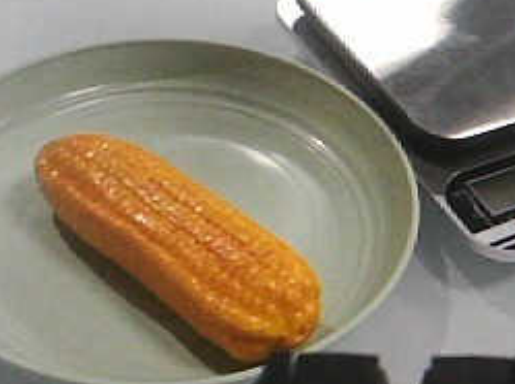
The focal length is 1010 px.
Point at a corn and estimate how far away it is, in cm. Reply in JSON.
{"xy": [245, 290], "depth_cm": 35.6}
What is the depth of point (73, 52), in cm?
45.5
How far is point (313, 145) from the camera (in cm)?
46.1
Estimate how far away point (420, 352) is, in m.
0.40
